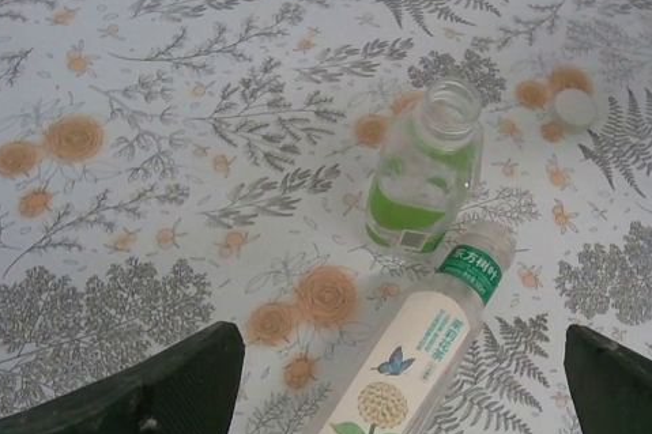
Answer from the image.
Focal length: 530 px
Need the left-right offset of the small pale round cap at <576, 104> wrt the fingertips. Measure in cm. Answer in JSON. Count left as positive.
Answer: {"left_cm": -14.9}
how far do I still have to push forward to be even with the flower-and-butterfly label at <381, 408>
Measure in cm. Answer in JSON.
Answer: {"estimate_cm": 5.0}
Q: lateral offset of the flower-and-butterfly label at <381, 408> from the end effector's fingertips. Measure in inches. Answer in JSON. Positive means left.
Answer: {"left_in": 0.4}
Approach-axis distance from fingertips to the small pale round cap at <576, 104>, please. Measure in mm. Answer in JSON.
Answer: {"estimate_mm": 320}
